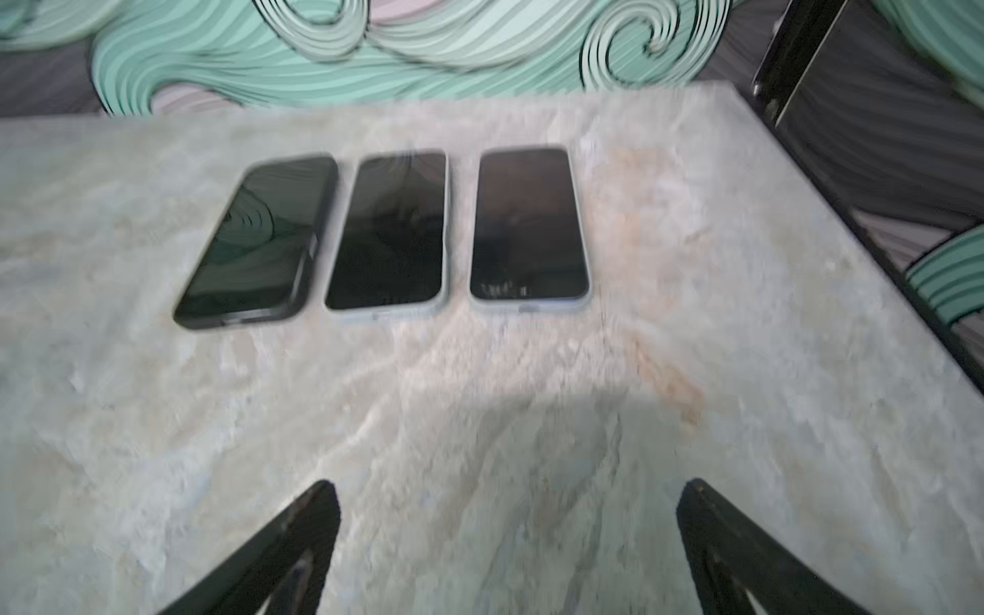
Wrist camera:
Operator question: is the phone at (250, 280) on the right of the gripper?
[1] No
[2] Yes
1

